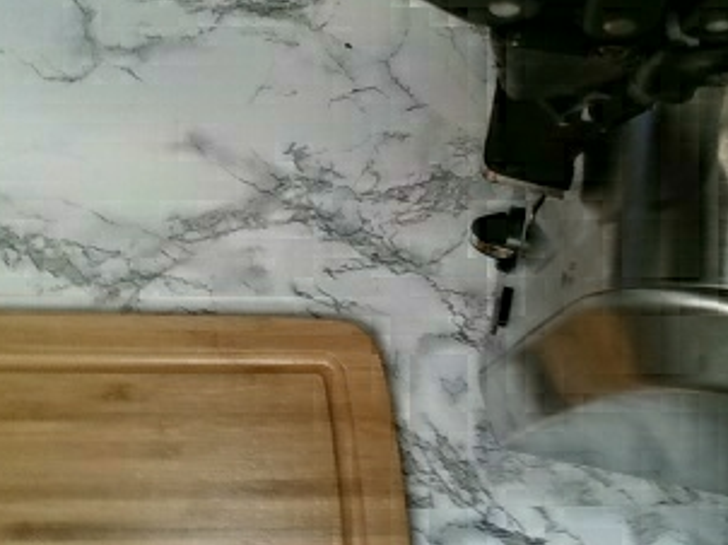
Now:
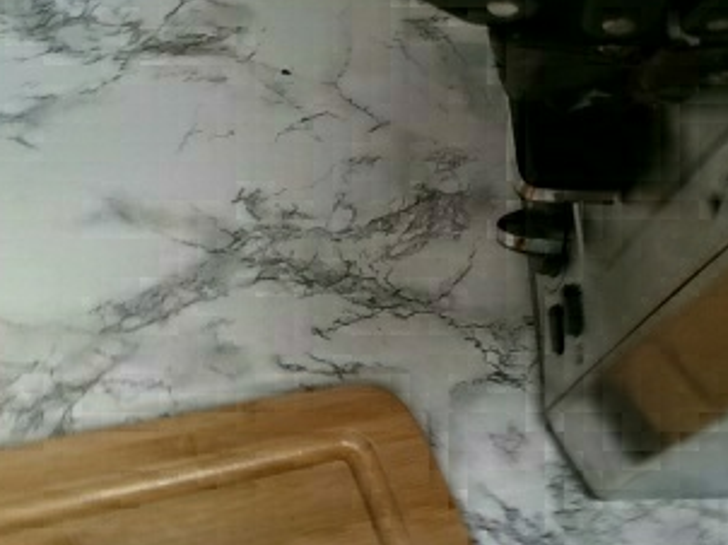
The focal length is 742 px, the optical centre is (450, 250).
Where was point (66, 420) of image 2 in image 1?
[133, 299]
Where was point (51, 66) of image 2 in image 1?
[163, 10]
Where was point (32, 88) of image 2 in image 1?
[145, 27]
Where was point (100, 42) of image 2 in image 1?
out of view
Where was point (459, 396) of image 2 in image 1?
[424, 344]
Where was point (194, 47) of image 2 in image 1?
[278, 10]
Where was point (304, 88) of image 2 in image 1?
[361, 62]
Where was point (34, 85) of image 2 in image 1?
[147, 25]
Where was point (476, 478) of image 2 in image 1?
[421, 408]
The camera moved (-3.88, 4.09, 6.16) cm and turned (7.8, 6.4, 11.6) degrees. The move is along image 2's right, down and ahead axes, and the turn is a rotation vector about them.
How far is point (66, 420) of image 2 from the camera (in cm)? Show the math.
In image 1: (133, 299)
Lens distortion: small
Without the rotation = (133, 299) rotated by (-7.8, -6.4, -11.6) degrees = (49, 485)
Disparity in y = 485 − 420 = 65 px
Pixels from centre = 485 − 250 = 235 px
Depth = (focal length × move down − pixels from centre × move ahead) ÷ disparity = (742 × 4.09 − 235 × 6.16) ÷ 65 = (3034.78 − 1447.6) ÷ 65 = 1587.18 ÷ 65 = 24.4 cm
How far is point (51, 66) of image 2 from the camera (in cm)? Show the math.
In image 1: (163, 10)
Lens distortion: small
Without the rotation = (163, 10) rotated by (-7.8, -6.4, -11.6) degrees = (39, 179)
Disparity in y = 179 − 66 = 113 px
Pixels from centre = 179 − 250 = -71 px
Depth = (focal length × move down − pixels from centre × move ahead) ÷ disparity = (742 × 4.09 − (-71) × 6.16) ÷ 113 = (3034.78 − (-437.36)) ÷ 113 = 3472.14 ÷ 113 = 30.7 cm
